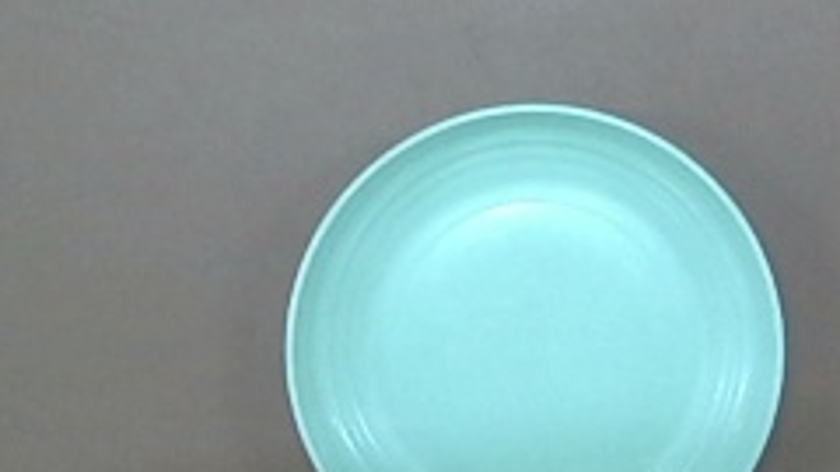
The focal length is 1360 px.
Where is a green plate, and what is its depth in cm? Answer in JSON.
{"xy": [533, 305], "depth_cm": 55.8}
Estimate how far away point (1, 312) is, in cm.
56.5
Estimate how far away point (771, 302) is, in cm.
53.4
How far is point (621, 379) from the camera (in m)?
0.559
